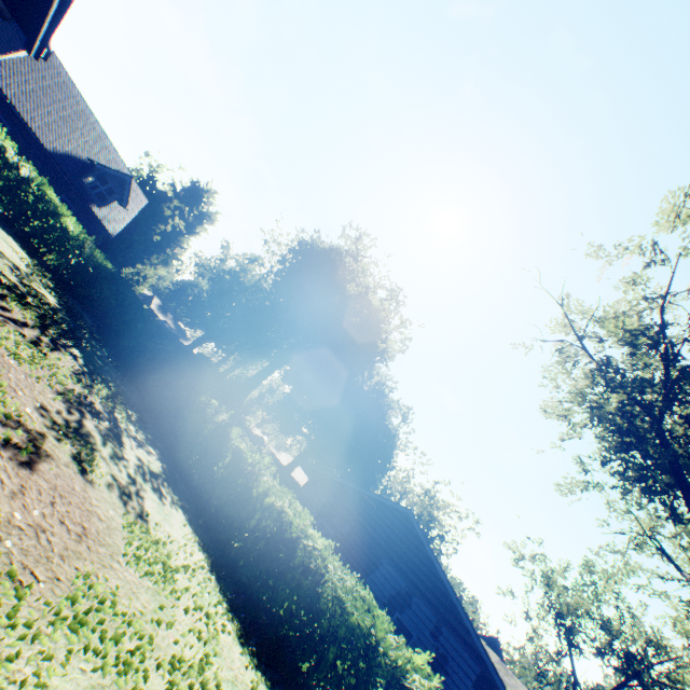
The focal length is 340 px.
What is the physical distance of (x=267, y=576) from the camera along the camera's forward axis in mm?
8898

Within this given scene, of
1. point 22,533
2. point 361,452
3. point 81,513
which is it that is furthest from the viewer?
point 361,452

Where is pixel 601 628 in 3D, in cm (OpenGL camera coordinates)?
(2253, -2490, -3036)

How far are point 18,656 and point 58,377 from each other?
21.5ft

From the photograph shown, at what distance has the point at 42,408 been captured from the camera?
6582 mm

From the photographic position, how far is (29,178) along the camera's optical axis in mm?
15602

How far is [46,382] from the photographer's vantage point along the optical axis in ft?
24.2

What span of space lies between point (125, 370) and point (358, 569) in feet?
45.1

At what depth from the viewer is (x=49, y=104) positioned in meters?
22.5

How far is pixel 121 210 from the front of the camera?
27141 millimetres

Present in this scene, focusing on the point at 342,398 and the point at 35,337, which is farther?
the point at 342,398

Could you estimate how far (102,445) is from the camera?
7.59 metres

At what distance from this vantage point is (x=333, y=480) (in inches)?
715

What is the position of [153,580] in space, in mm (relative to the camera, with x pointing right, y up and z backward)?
(-3088, -3801, -5566)

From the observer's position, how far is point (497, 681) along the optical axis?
11.4m

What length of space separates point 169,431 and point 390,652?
10.1 metres

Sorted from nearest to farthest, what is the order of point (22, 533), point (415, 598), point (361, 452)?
point (22, 533) → point (415, 598) → point (361, 452)

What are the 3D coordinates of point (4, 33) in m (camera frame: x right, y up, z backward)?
(-18.72, 17.12, -18.98)

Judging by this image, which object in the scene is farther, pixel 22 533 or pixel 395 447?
pixel 395 447

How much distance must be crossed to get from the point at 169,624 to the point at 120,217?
3001 cm

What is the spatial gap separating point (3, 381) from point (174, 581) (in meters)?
4.53

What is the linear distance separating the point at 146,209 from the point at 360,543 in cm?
5829

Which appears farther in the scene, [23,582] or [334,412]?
[334,412]
